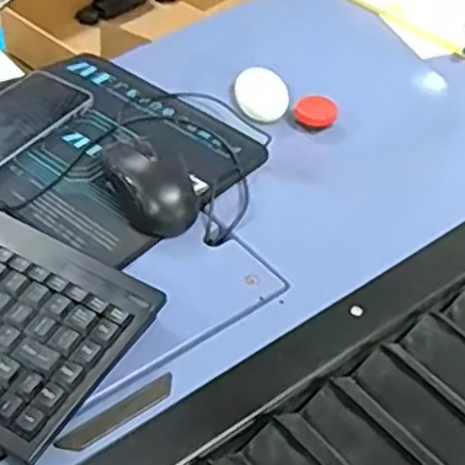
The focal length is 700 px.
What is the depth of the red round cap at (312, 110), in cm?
68.2
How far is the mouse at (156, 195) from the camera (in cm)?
54.9
